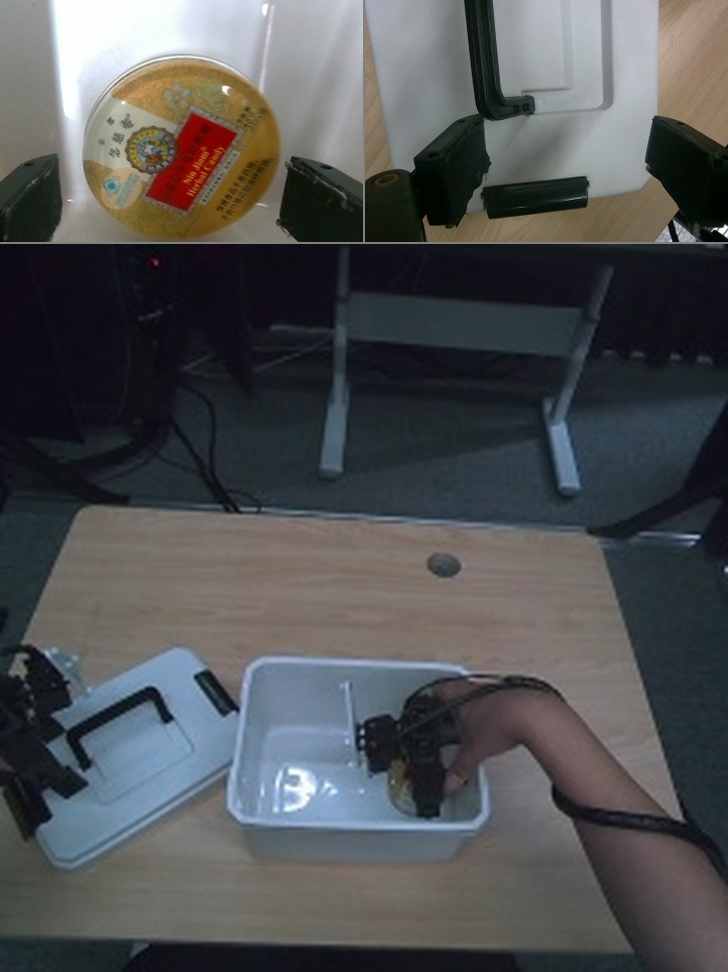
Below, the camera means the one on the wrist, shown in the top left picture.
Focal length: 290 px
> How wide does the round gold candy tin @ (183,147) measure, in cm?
6.7 cm
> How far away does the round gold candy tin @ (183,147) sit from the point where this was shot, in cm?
9.8 cm
